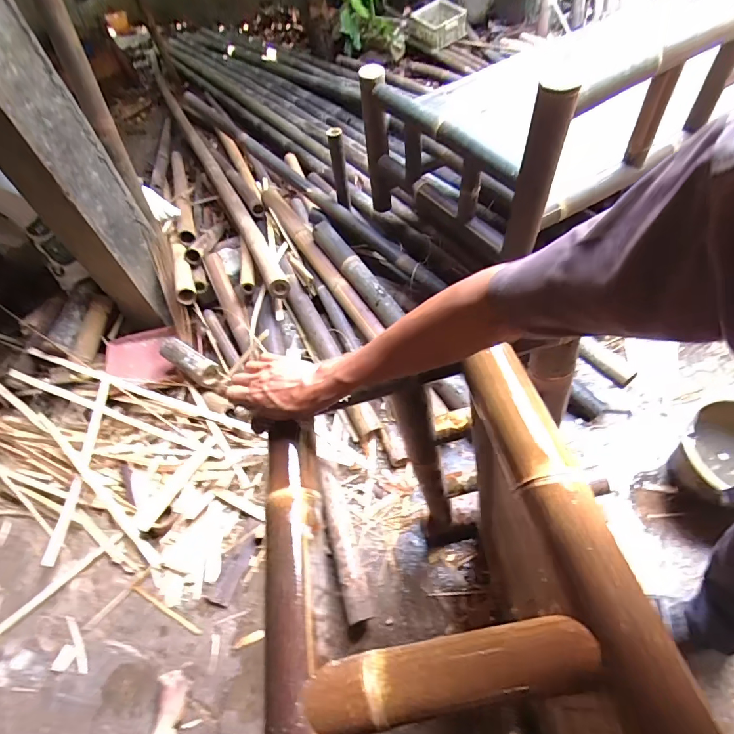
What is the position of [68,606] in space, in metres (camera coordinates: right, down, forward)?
(-0.828, 0.664, 1.128)

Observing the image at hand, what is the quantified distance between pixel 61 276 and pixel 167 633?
139.8cm

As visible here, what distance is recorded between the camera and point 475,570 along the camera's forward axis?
3.465ft

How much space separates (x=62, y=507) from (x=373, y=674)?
134.7 cm

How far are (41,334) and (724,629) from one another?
2.177m

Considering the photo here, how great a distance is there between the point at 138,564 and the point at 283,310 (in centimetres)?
91.9

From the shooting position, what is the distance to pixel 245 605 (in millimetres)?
1079

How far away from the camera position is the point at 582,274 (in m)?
0.251

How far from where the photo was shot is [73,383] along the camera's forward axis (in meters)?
1.504

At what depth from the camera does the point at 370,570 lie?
1098 millimetres

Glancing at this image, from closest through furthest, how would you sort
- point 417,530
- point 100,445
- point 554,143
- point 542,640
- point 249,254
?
point 542,640
point 554,143
point 417,530
point 100,445
point 249,254

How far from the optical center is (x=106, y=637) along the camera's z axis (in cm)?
107.1

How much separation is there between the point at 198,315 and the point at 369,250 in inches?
28.71

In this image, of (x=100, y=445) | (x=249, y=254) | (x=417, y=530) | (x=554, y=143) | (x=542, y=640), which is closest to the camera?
(x=542, y=640)

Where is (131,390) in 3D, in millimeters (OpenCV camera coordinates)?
(-853, 87, 1472)

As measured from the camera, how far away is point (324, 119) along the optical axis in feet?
8.023

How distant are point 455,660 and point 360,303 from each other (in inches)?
48.98

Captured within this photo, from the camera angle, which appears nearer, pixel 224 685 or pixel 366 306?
pixel 224 685

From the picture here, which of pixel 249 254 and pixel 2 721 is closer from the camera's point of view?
pixel 2 721

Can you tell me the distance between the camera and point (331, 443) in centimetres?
127.8

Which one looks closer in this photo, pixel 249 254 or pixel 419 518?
pixel 419 518

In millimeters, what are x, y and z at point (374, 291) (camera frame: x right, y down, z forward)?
(27, -276, 1476)

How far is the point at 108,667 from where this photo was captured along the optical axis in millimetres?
1024
